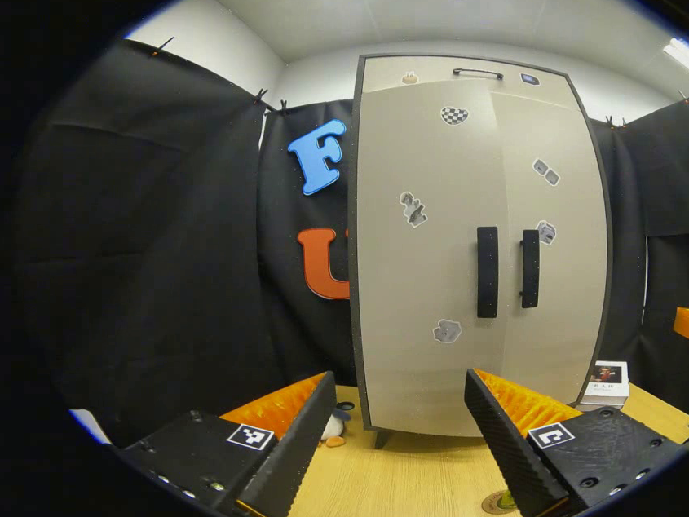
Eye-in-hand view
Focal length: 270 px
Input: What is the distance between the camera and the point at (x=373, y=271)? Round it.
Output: Maybe 0.41 m.
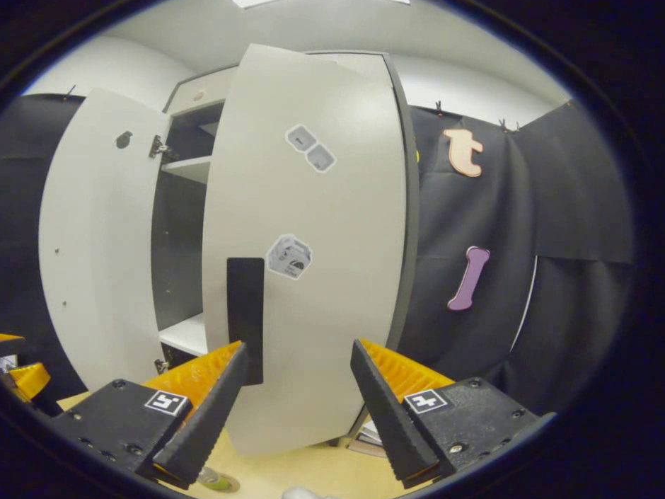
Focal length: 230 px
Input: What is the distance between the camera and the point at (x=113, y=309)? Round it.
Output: Maybe 0.26 m.
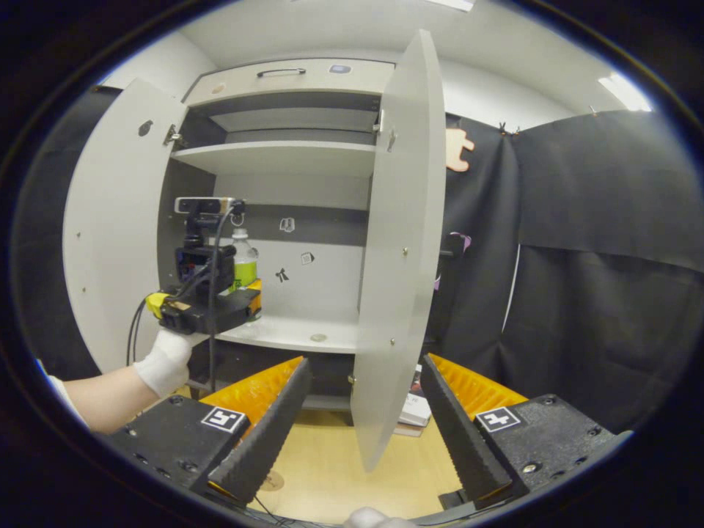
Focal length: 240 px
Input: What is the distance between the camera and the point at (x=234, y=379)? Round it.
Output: Maybe 0.53 m.
